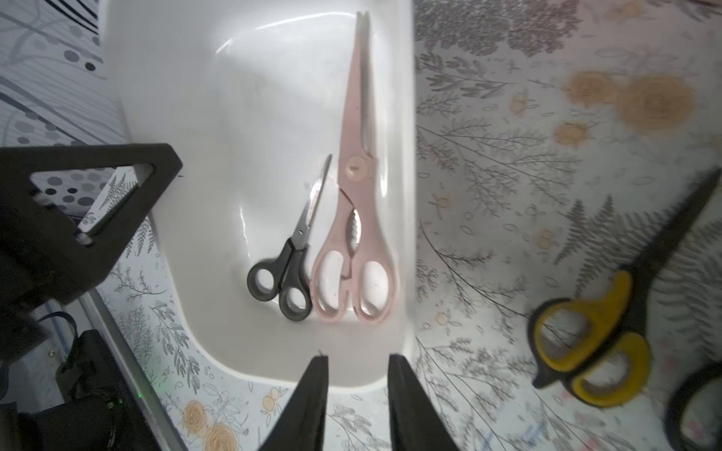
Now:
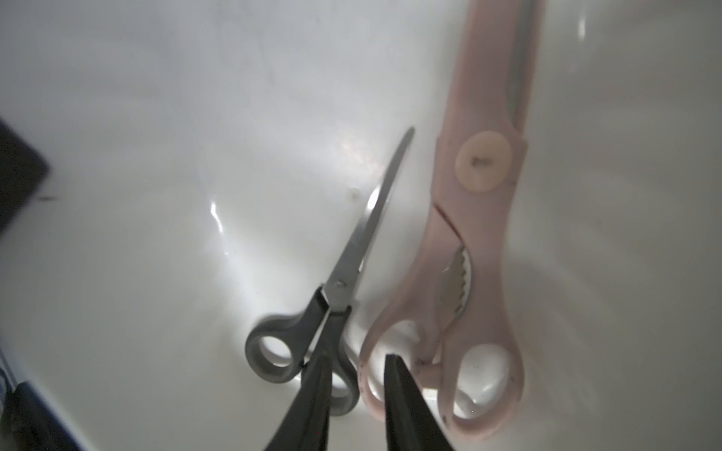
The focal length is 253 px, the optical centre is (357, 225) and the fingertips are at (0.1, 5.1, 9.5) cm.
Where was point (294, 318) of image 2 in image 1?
[275, 257]
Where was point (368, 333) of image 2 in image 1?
[315, 261]
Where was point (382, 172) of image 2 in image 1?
[319, 174]
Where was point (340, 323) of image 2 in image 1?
[300, 257]
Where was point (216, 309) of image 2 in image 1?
[232, 254]
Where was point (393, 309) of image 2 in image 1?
[326, 248]
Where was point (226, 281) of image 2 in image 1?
[240, 237]
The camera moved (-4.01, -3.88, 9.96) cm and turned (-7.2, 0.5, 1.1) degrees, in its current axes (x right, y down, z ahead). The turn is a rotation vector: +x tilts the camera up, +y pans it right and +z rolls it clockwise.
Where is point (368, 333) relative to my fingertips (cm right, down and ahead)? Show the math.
Same point in image 1: (315, 261)
Lens distortion: small
Corrected for the turn = (315, 261) rotated by (7.2, -0.5, -1.1) degrees = (314, 230)
Disparity in y = 230 - 333 = -103 px
Pixels from centre = 230 - 225 = 5 px
Depth = (focal length * move down - pixels from centre * move ahead) / disparity = (253 * (-3.88) - 5 * 9.96) / (-103) = (-981.64 - 49.8) / (-103) = -1031.44 / (-103) = 10.0 cm
Right of the camera ~ 0.4 cm
Down from the camera ~ 4.0 cm
Offset = (right, down, depth) - fingertips = (0.4, 4.0, 10.0) - (0.1, 5.1, 9.5) = (0.3, -1.1, 0.5) cm
Would closing now pinch that exact spot? maybe
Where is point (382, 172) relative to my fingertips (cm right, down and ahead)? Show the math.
Same point in image 1: (319, 174)
Lens distortion: small
Corrected for the turn = (319, 174) rotated by (7.2, -0.5, -1.1) degrees = (314, 141)
Disparity in x = 314 - 382 = -68 px
Pixels from centre = 314 - 357 = -43 px
Depth = (focal length * move right - pixels from centre * move ahead) / disparity = (253 * (-4.01) - (-43) * 9.96) / (-68) = (-1014.53 - (-428.28)) / (-68) = -586.25 / (-68) = 8.6 cm
Right of the camera = (x - centre x) * depth / focal length = (382 - 357) * 8.6 / 253 = 0.8 cm
Down from the camera = (y - centre y) * depth / focal length = (172 - 225) * 8.6 / 253 = -1.8 cm
Offset = (right, down, depth) - fingertips = (0.8, -1.8, 8.6) - (0.1, 5.1, 9.5) = (0.7, -6.9, -0.9) cm
Would closing now pinch that exact spot? no
